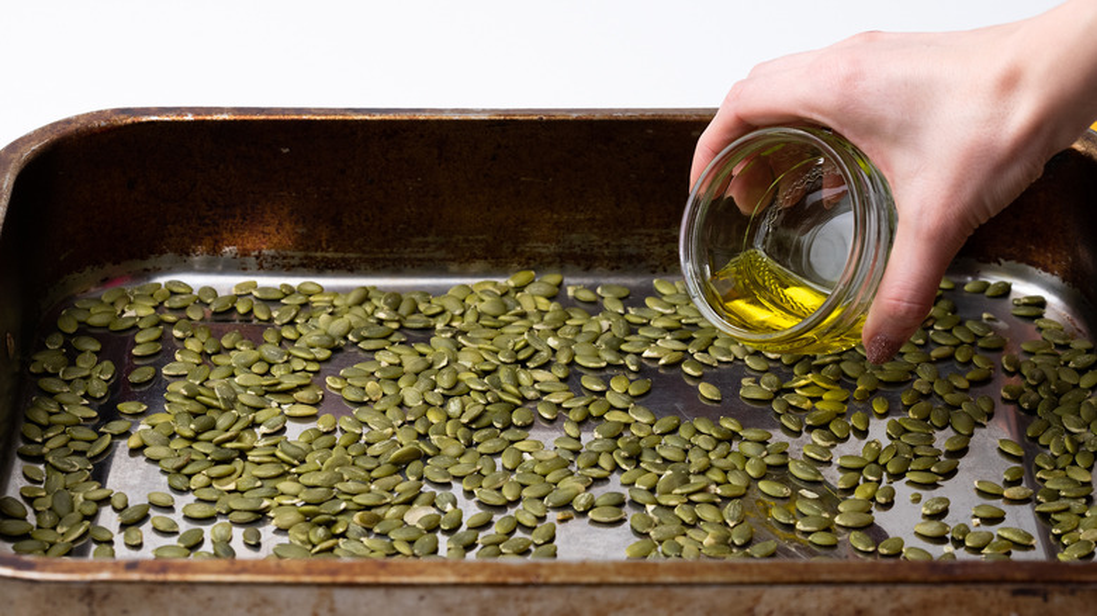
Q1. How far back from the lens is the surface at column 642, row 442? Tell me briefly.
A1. 22.4in.

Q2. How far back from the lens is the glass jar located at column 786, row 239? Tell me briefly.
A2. 22.2in.

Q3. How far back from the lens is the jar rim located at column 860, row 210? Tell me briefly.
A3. 20.2in.

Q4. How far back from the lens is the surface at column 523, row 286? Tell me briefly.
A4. 24.9in.

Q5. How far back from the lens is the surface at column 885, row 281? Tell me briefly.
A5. 19.8in.

